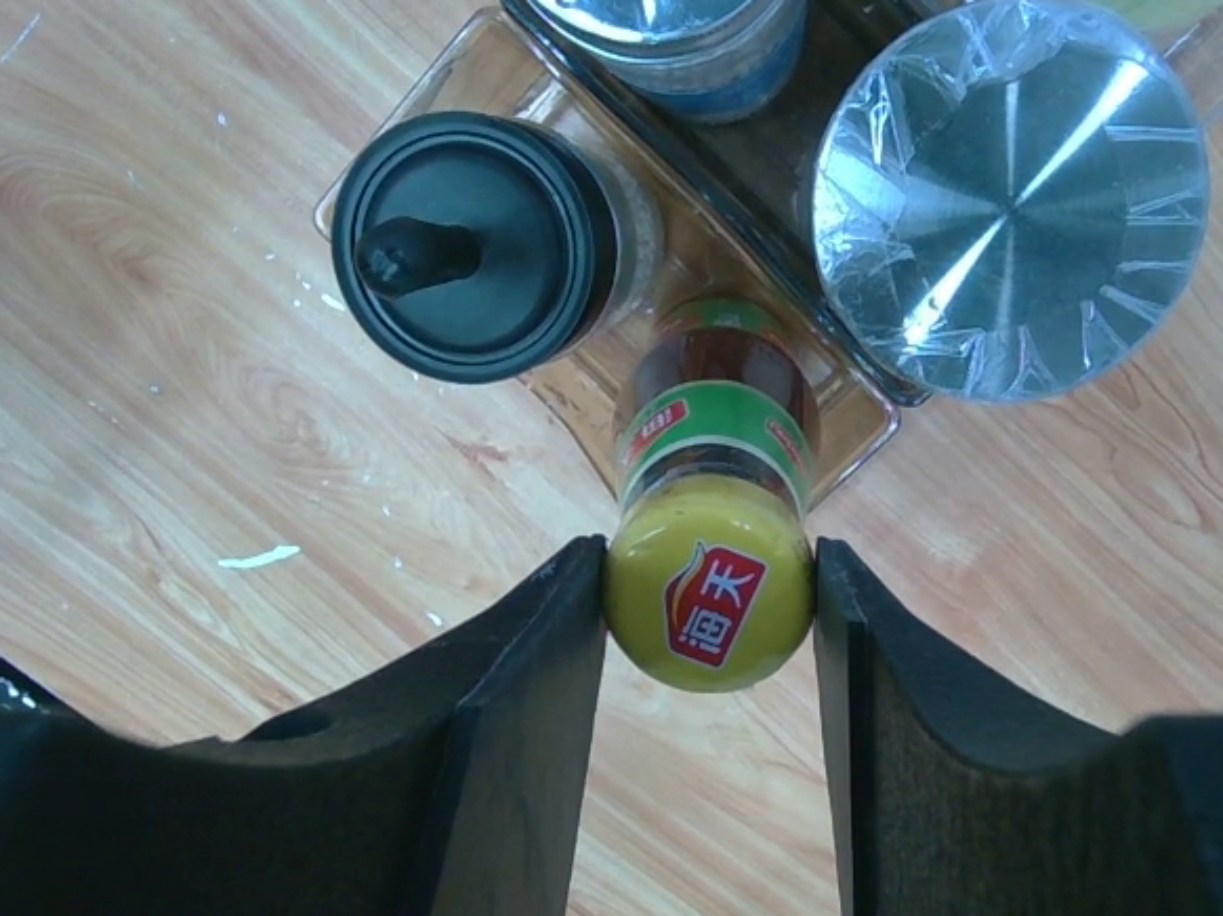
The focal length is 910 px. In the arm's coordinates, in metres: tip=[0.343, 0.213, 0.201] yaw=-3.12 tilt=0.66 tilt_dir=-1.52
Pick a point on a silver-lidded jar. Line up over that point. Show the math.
Silver-lidded jar: at (1011, 194)
Going straight down, the gripper lands at: (710, 559)
Offset right in the image ≈ 0.051 m
Offset up in the image ≈ 0.059 m
Image right, in the arm's axes = (cos(yaw), sin(yaw)) = (cos(-3.12), sin(-3.12)) = (-1.000, -0.022)
Image up, in the arm's axes = (-sin(yaw), cos(yaw)) = (0.022, -1.000)
Move = offset right * image right + offset up * image up = 0.051 * (-1.000, -0.022) + 0.059 * (0.022, -1.000) = (-0.050, -0.060) m
New position = tip + move = (0.343, 0.213) + (-0.050, -0.060) = (0.293, 0.153) m
Length of the move = sqrt((-0.050)^2 + (-0.060)^2) = 0.078 m
Already lined up (within 0.02 m)? 0.078 >= 0.02, so no
